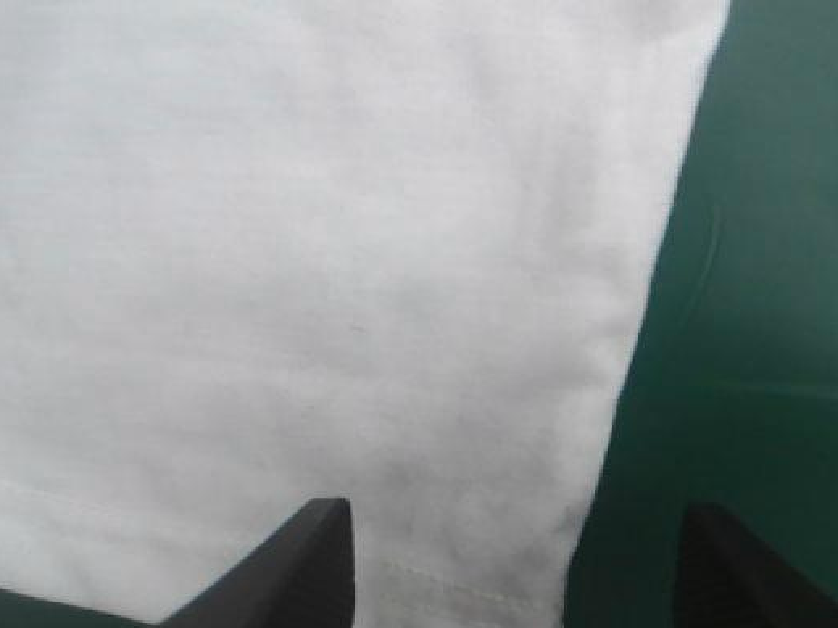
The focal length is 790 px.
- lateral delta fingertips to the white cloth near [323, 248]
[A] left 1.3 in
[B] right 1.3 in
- A
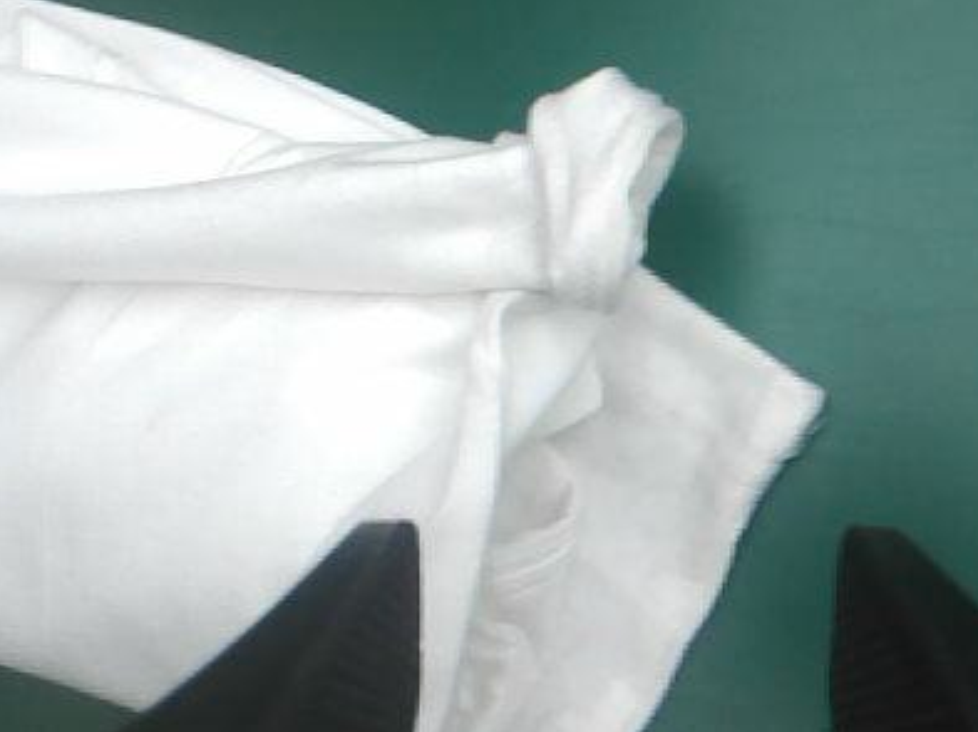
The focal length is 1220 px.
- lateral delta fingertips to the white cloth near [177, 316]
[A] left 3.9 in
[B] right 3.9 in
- A
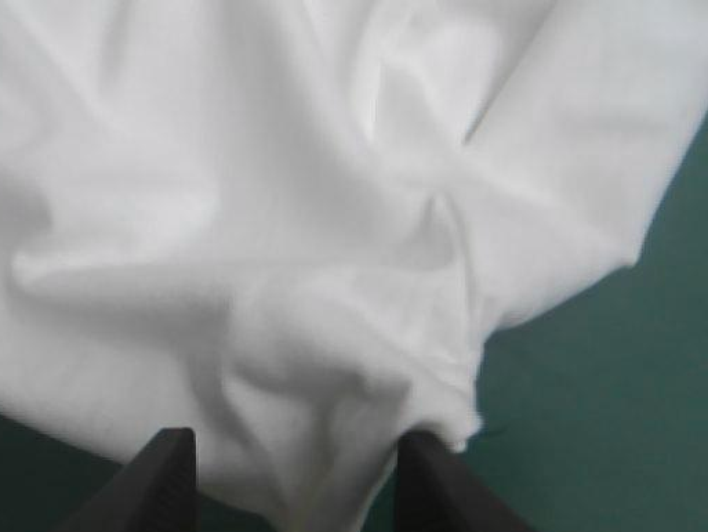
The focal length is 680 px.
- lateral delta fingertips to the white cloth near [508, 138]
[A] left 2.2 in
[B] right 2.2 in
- B
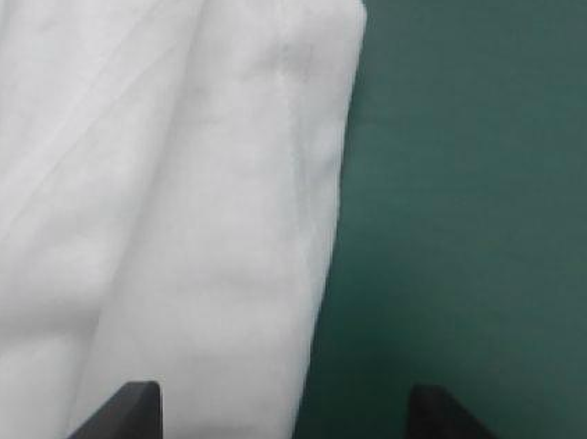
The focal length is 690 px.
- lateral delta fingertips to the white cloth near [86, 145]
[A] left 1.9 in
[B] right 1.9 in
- A
